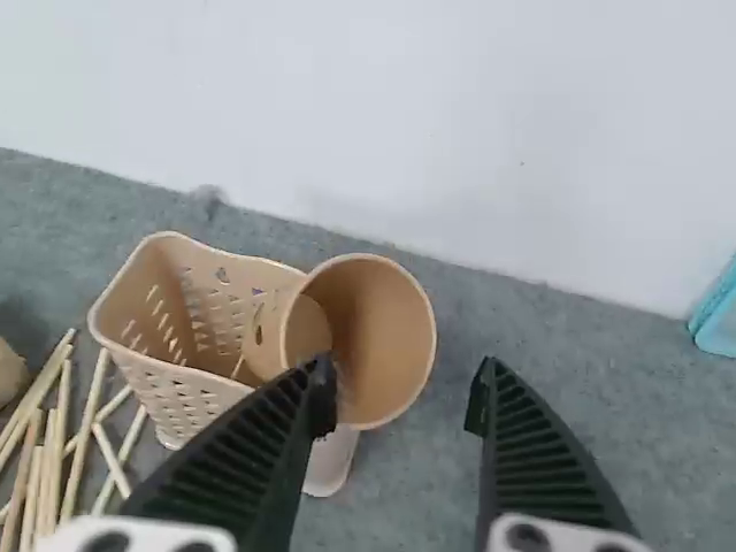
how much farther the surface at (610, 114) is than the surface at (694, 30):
50 millimetres
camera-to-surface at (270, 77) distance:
427 millimetres
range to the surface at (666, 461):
428 millimetres
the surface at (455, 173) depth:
454 millimetres
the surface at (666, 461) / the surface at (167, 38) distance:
533 millimetres
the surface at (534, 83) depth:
378 millimetres
